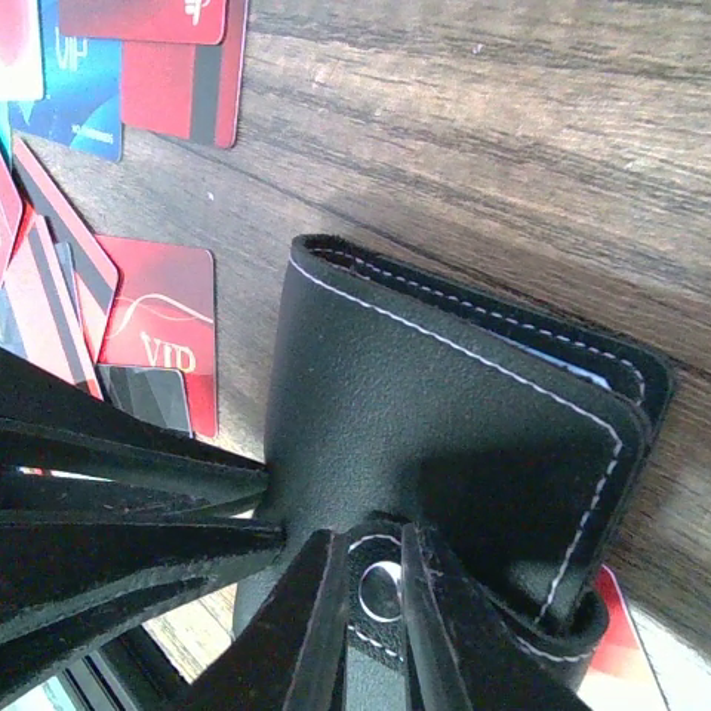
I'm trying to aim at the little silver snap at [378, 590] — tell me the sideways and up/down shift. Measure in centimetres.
0.1 cm right; 1.0 cm down
